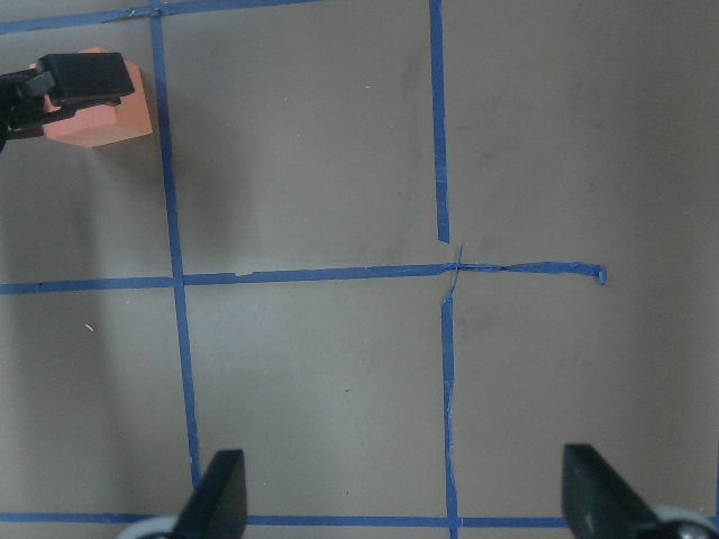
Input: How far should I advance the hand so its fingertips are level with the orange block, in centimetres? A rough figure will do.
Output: 26 centimeters
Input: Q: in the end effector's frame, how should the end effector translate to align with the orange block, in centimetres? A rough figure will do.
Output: left: 21 centimeters, then up: 15 centimeters
